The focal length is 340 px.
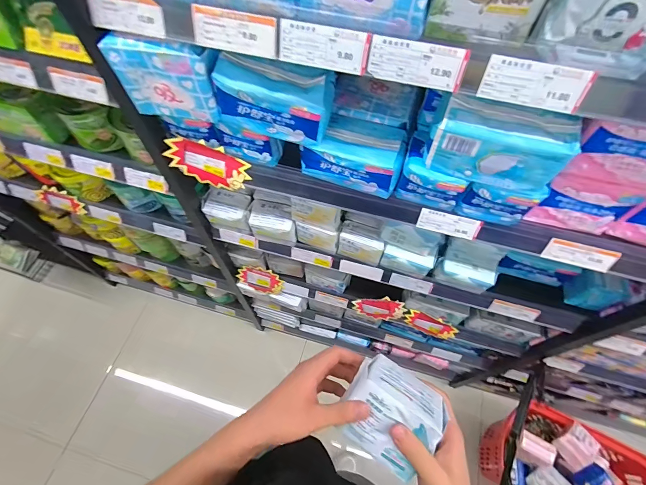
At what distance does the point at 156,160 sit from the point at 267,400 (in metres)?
0.468

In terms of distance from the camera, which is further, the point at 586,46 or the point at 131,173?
the point at 131,173

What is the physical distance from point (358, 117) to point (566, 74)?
11.04 inches

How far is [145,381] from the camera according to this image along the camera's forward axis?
1.724 meters

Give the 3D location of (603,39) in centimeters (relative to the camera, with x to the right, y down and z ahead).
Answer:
(24.4, -17.6, 29.2)

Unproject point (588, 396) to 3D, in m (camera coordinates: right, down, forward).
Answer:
(0.920, 0.533, 1.160)

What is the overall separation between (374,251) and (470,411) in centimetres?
126.1

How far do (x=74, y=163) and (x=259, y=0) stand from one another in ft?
2.088

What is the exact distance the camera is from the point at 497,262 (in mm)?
686

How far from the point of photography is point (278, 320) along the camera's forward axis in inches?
55.75

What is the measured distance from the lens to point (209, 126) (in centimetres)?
54.2

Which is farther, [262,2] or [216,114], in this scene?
[216,114]

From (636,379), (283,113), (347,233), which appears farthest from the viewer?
(636,379)

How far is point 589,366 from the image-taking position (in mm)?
924

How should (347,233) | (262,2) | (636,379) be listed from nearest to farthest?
(262,2) → (347,233) → (636,379)

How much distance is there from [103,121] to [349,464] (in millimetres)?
1422

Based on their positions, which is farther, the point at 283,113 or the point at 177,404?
the point at 177,404

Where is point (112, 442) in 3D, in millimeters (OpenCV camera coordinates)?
(-962, 911, 1532)

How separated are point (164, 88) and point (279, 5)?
0.211 meters

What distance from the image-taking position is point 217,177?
616 millimetres

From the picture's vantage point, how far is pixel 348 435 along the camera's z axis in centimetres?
37.3

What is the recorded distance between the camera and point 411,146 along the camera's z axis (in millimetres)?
494

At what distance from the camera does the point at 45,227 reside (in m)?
1.326
